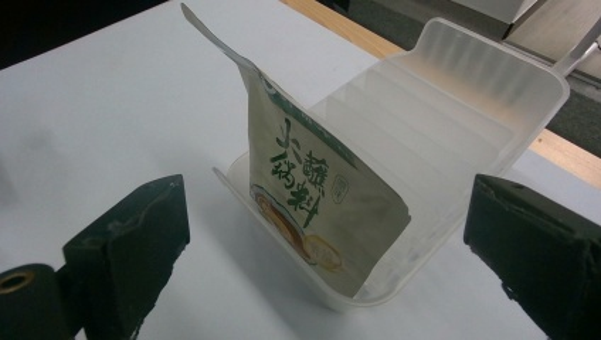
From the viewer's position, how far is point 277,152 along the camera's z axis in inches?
7.26

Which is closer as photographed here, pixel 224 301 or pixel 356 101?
pixel 224 301

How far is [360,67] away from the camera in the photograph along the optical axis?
0.377 metres

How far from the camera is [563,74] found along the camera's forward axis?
1290 mm

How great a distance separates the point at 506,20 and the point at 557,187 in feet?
5.130

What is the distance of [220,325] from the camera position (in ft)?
0.732

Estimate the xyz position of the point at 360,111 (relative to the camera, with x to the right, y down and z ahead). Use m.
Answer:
(0.053, -0.051, 0.268)

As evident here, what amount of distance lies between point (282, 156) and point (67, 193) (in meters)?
0.236

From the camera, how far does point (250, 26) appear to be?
0.428 m

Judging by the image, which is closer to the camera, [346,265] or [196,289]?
[346,265]

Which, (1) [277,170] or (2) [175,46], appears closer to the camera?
(1) [277,170]

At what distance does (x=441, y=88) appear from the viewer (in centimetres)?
26.0

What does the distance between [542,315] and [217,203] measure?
24.7 cm

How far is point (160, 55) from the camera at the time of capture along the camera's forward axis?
15.61 inches

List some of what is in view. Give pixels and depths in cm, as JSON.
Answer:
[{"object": "bin", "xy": [454, 106], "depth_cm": 25.3}, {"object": "cream food pouch", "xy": [312, 191], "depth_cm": 16.9}]

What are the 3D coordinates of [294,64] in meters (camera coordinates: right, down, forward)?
(-0.007, -0.130, 0.381)

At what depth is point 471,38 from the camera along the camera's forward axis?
0.836ft

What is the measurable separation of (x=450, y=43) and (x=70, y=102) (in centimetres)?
40.8
